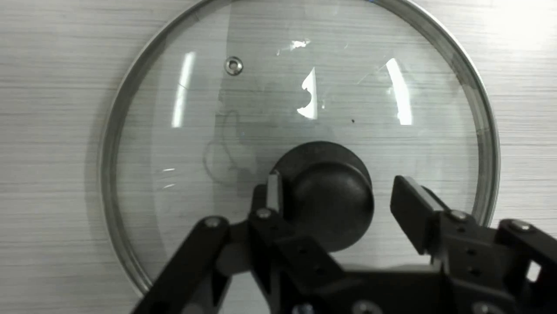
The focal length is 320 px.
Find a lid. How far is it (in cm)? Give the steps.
Location: (263, 75)
Endpoints: (100, 154), (491, 113)
Span in the image = √((491 − 100)² + (154 − 113)²) = 393 px
Physical span ≈ 25.4 cm
Distance = focal length × physical span / span in the image = 320 × 25.4 / 393 = 20.7 cm
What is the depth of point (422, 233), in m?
0.136
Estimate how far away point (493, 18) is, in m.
0.211
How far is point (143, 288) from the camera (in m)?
0.207
